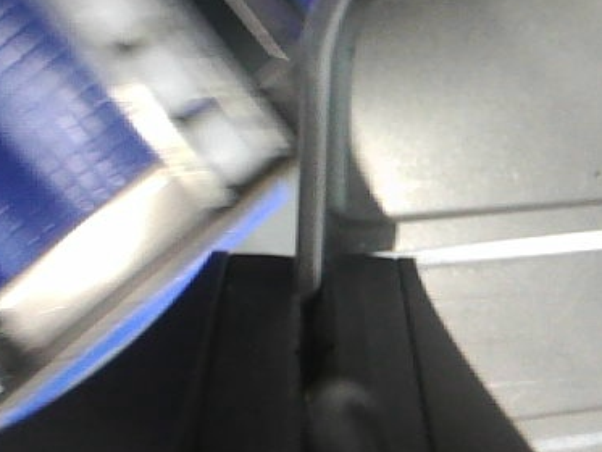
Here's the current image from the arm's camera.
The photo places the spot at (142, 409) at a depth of 81 mm.
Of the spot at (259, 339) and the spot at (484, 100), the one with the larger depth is the spot at (484, 100).
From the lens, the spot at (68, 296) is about 314 mm away.
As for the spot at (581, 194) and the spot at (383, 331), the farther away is the spot at (581, 194).
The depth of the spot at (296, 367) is 95 mm.
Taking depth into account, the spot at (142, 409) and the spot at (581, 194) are 110 mm apart.
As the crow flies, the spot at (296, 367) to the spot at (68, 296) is 237 mm.
